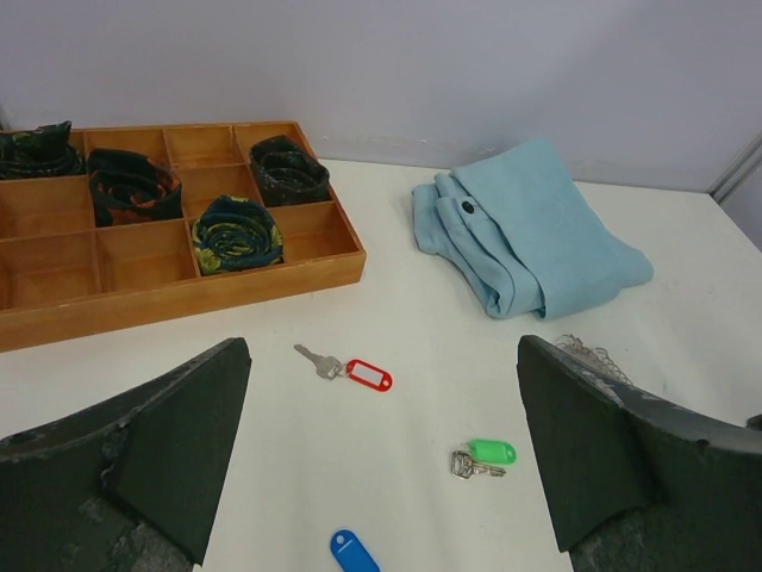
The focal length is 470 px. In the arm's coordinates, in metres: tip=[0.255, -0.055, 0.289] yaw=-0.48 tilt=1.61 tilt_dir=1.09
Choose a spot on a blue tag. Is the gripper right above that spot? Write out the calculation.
Blue tag: at (348, 548)
Spot straight below the gripper: (309, 549)
Error right in the picture ≈ 0.029 m
Error up in the picture ≈ 0.001 m
Picture right, in the arm's axes = (cos(yaw), sin(yaw)) = (cos(-0.48), sin(-0.48)) = (0.887, -0.462)
Picture up, in the arm's axes = (-sin(yaw), cos(yaw)) = (0.462, 0.887)
Move = error right × picture right + error up × picture up = 0.029 × (0.887, -0.462) + 0.001 × (0.462, 0.887) = (0.026, -0.013) m
New position = tip + move = (0.255, -0.055) + (0.026, -0.013) = (0.281, -0.068) m
Distance to move = √(0.026² + (-0.013)²) = 0.029 m
Lined up (within 0.02 m)? 0.029 ≥ 0.02, so no
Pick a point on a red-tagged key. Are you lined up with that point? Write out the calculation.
Red-tagged key: at (366, 374)
Spot straight below the gripper: (309, 549)
Error right in the picture ≈ 0.039 m
Error up in the picture ≈ 0.156 m
Picture right, in the arm's axes = (cos(yaw), sin(yaw)) = (cos(-0.48), sin(-0.48)) = (0.887, -0.462)
Picture up, in the arm's axes = (-sin(yaw), cos(yaw)) = (0.462, 0.887)
Move = error right × picture right + error up × picture up = 0.039 × (0.887, -0.462) + 0.156 × (0.462, 0.887) = (0.107, 0.120) m
New position = tip + move = (0.255, -0.055) + (0.107, 0.120) = (0.362, 0.065) m
Distance to move = √(0.107² + 0.120²) = 0.161 m
Lined up (within 0.02 m)? 0.161 ≥ 0.02, so no
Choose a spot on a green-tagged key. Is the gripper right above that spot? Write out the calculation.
Green-tagged key: at (485, 452)
Spot straight below the gripper: (309, 549)
Error right in the picture ≈ 0.153 m
Error up in the picture ≈ 0.085 m
Picture right, in the arm's axes = (cos(yaw), sin(yaw)) = (cos(-0.48), sin(-0.48)) = (0.887, -0.462)
Picture up, in the arm's axes = (-sin(yaw), cos(yaw)) = (0.462, 0.887)
Move = error right × picture right + error up × picture up = 0.153 × (0.887, -0.462) + 0.085 × (0.462, 0.887) = (0.175, 0.005) m
New position = tip + move = (0.255, -0.055) + (0.175, 0.005) = (0.430, -0.050) m
Distance to move = √(0.175² + 0.005²) = 0.175 m
Lined up (within 0.02 m)? 0.175 ≥ 0.02, so no
